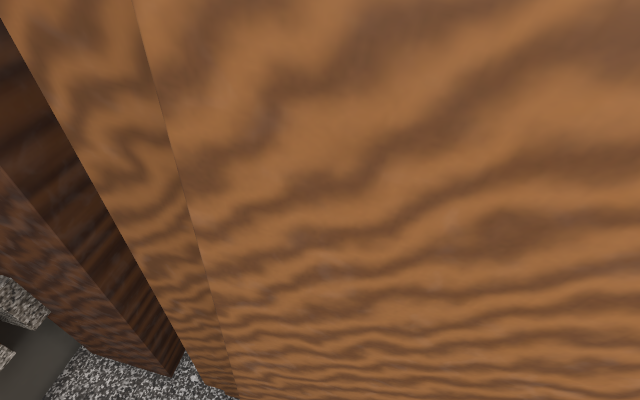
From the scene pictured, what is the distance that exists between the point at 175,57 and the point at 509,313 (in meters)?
0.214

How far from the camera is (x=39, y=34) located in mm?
187

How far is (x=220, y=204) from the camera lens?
0.179m

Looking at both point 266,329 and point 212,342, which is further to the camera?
point 212,342

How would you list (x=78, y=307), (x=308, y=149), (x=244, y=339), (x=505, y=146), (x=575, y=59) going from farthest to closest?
1. (x=78, y=307)
2. (x=244, y=339)
3. (x=308, y=149)
4. (x=505, y=146)
5. (x=575, y=59)

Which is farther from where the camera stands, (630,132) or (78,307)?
(78,307)

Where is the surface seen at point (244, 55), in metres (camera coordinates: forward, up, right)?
(0.113, 0.051, -0.026)

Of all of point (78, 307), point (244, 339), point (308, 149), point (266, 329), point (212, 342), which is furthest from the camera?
point (78, 307)

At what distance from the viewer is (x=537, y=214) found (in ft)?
0.436

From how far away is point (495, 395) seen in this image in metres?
0.283

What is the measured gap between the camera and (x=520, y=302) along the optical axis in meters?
0.178

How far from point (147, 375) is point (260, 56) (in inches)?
39.52

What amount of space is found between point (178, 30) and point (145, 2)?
0.012 m

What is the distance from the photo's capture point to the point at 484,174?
0.125 meters

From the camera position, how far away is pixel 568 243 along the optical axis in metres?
0.140

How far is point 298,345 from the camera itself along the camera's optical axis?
0.309 metres

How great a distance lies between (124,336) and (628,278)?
2.543ft

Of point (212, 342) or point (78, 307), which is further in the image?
point (78, 307)

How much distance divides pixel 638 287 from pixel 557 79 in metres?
0.120

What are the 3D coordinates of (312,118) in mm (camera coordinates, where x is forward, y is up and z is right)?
(125, 32, -3)

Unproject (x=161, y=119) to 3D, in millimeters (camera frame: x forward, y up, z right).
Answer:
(212, 53, -104)

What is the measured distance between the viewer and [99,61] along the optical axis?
0.626 ft

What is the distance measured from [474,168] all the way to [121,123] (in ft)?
0.733
